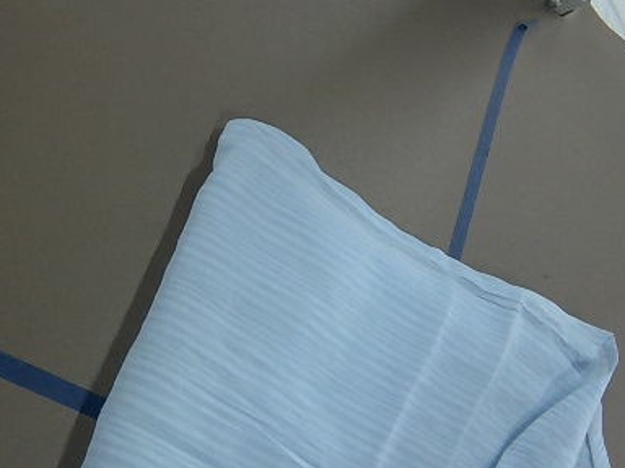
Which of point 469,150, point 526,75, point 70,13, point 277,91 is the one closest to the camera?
point 70,13

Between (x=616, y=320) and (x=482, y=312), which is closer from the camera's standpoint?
(x=482, y=312)

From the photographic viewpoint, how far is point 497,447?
1.484ft

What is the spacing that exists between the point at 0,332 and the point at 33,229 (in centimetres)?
4.7

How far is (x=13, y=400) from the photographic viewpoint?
1.023 ft

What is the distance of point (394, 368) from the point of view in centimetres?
42.4

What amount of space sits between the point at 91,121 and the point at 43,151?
0.029 metres

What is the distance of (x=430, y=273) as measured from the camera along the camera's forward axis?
1.484ft

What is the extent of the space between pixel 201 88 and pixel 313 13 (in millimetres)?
93

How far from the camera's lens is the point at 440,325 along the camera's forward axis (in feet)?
1.472

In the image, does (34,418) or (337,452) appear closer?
(34,418)

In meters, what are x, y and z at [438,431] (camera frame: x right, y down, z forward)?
(0.069, 0.109, 0.431)

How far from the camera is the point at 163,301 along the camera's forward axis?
35.5 cm

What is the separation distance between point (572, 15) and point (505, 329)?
24.8cm

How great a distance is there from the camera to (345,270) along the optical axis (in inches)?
16.48

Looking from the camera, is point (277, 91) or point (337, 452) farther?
point (277, 91)

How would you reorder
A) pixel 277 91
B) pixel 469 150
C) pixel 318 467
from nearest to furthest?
pixel 318 467 < pixel 277 91 < pixel 469 150

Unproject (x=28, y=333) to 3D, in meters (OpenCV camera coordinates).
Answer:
(-0.123, 0.044, 0.320)

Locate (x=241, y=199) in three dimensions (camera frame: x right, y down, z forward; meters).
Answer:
(-0.037, -0.018, 0.391)

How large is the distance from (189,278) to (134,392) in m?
0.061

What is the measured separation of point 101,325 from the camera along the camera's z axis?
13.38 inches

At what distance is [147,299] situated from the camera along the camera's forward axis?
355 millimetres

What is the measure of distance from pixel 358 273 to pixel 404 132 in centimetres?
9.6
